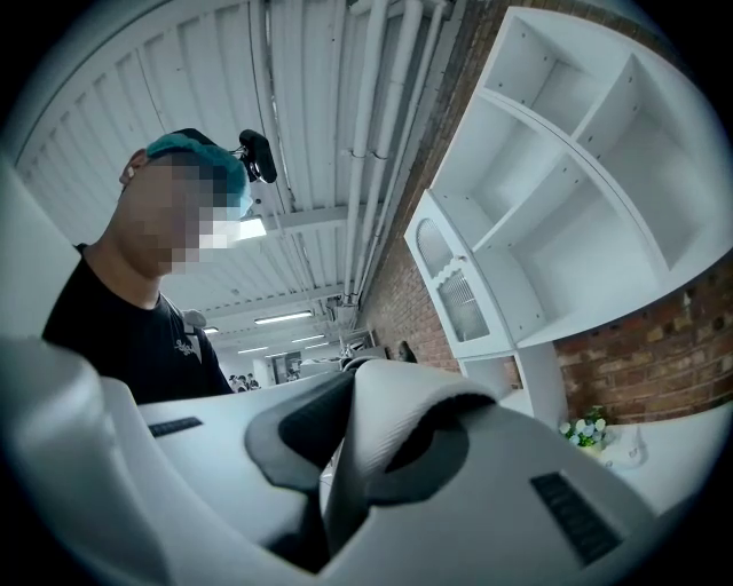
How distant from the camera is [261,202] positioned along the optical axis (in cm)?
144.9

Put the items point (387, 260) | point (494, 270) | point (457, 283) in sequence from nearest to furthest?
point (494, 270)
point (457, 283)
point (387, 260)

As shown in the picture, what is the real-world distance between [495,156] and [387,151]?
0.719m

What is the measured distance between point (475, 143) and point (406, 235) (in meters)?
0.524

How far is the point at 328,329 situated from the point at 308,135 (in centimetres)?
357.5

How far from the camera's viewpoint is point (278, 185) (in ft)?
4.531

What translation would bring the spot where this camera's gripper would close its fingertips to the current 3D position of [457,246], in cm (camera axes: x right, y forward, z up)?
(32.2, 42.9, 19.4)

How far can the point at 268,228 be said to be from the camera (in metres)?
1.547

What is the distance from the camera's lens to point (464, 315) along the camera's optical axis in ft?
1.894

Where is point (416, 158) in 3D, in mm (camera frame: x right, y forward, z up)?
(388, 1085, 969)

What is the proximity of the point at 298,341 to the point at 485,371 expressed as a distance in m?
3.879

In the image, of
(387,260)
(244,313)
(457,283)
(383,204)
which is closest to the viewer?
(457,283)

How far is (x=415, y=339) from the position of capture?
1711mm

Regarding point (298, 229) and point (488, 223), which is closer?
point (488, 223)

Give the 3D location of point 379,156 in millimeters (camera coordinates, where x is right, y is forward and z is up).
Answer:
(105, 1005, 897)

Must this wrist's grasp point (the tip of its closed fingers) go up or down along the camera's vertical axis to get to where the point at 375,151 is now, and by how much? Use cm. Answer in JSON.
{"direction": "up", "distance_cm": 100.5}

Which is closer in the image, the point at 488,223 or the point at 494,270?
the point at 494,270

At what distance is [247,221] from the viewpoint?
1175 mm

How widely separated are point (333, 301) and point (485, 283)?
10.833 ft

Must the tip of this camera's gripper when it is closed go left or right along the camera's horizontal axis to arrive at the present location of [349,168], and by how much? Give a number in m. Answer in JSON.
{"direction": "left", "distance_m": 0.126}

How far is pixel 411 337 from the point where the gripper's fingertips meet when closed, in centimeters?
180.9

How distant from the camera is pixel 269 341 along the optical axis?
3.754m

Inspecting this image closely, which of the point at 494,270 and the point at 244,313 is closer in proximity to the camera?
the point at 494,270

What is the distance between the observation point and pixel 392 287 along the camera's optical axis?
2.078 meters

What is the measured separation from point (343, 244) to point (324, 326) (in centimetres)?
217.9

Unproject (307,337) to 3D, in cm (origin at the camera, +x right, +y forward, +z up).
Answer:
(-132.3, 385.9, -113.6)

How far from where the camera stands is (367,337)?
11.303 feet
